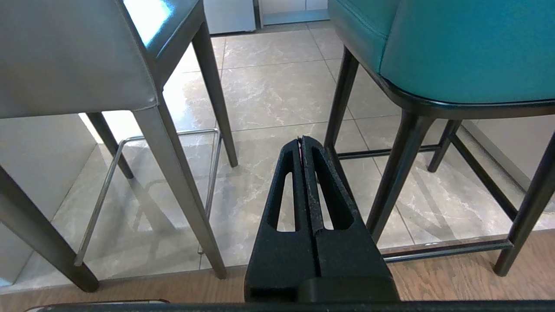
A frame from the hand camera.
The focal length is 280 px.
greater camera distance (the teal stool @ (459, 48), the grey stool @ (73, 56)) = grey stool
the surface at (497, 165) depth from viewpoint (cm) = 94.5
the surface at (236, 56) range from camera (cm) = 169.0
the surface at (445, 247) distance from lens (cm) = 61.8
depth at the surface at (266, 149) (cm) = 108.0
the surface at (250, 116) distance from lens (cm) = 123.8
